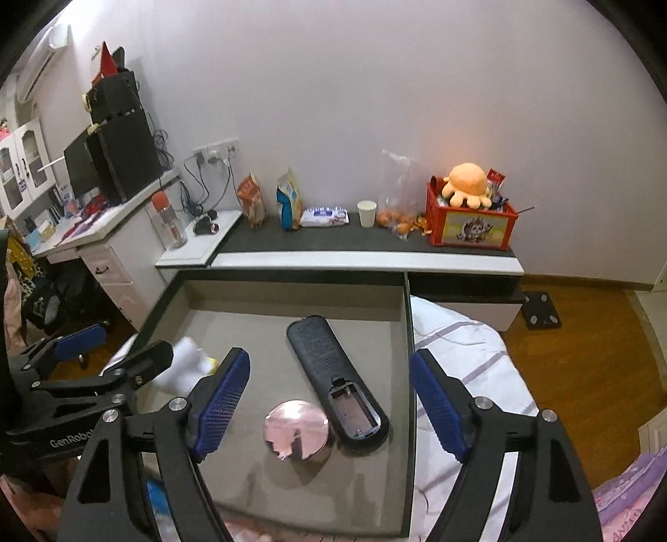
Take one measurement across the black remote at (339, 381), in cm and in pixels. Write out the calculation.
Actual span ≈ 4.1 cm
Opposite edges: (316, 395), (357, 372)
Span in the image = sqrt((357 - 316)^2 + (395 - 372)^2) = 47 px
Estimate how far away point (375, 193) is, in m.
1.008
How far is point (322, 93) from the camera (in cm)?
75.1
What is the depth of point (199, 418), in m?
0.068
